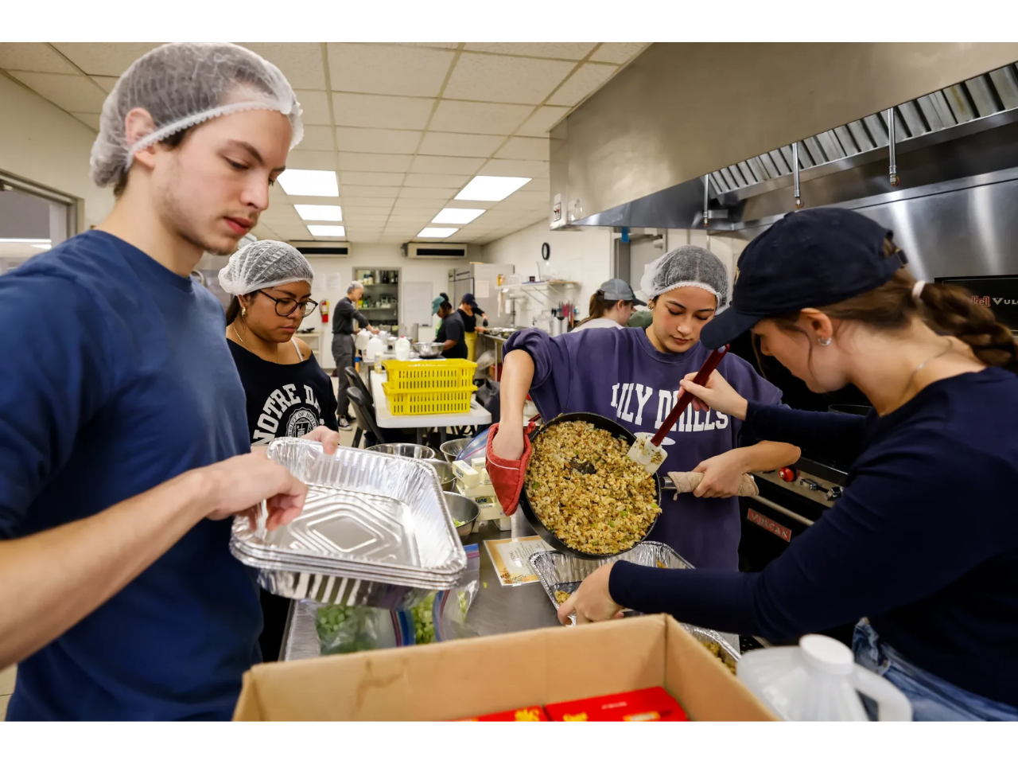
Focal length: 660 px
Input: Need depth of the white plastic jug at (818, 683) from the camera.
A. 122.4cm B. 56.7cm C. 264.0cm
Output: B.
Input: distance camera the navy baseball cap at (804, 268)
A. 39.1cm B. 275.2cm C. 75.0cm D. 143.7cm
Output: C.
Input: Is the distance from the camera to the point at (203, 482) smaller than the distance from the camera to the white hair net on man at (186, 98)?
A. No B. Yes
Output: B.
Input: Looking at this photo, what's the depth of the cardboard box at (502, 680)?
A. 108.9cm B. 66.8cm
Output: B.
Input: i need the depth for the point at (908, 523)
A. 293.6cm B. 620.9cm C. 65.7cm D. 138.9cm
Output: C.
Input: what is distance of the point at (712, 594) to the camera
A. 76.7cm B. 127.8cm
Output: A.
Input: How far apart are the white plastic jug at (818, 683) and the navy baseball cap at (804, 268) in real space, point to point?
A. 43.2cm B. 69.4cm C. 16.8cm D. 26.9cm
Output: A.
Input: How far is the white hair net on man at (186, 98) from the cardboard box at (502, 680)?
A. 72.9cm B. 49.7cm
Output: A.
